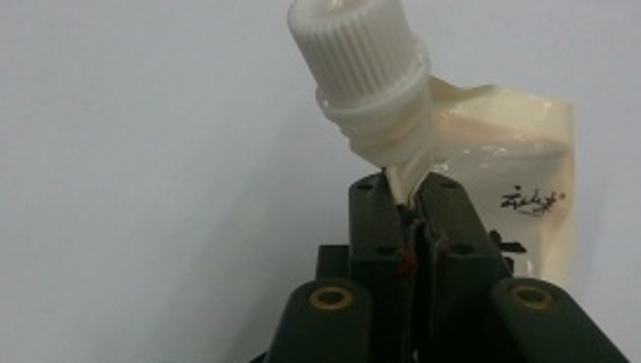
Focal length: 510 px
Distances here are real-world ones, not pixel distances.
pixel (611, 260) to pixel (215, 361) dist ... 132 millimeters
pixel (194, 227) depth estimate ... 184 millimeters
point-to-point distance pixel (305, 213)–pixel (418, 243) ... 98 millimeters
further back: pixel (418, 243) or pixel (215, 361) ... pixel (215, 361)
front-most of pixel (305, 213), pixel (559, 319) ... pixel (559, 319)
measured distance pixel (194, 227) to pixel (83, 265) ... 40 millimeters
lens-to-pixel (611, 260) distance ... 161 millimeters
